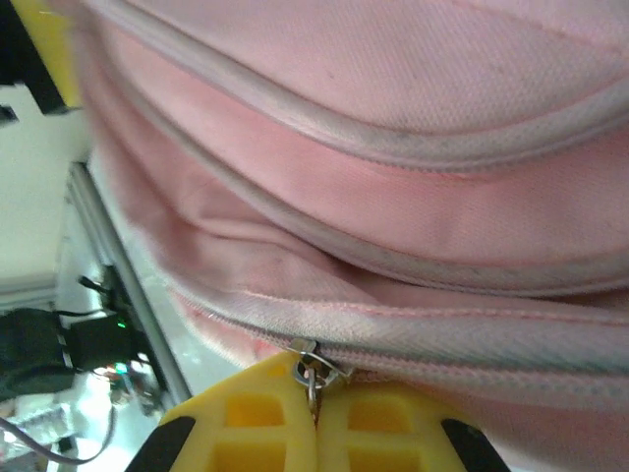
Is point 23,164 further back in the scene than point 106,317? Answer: yes
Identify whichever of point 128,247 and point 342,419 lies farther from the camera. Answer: point 128,247
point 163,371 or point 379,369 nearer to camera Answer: point 379,369
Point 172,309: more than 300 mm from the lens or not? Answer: yes
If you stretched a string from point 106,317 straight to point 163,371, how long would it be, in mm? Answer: 121
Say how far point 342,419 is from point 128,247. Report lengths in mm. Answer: 478
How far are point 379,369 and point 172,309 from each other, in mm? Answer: 370
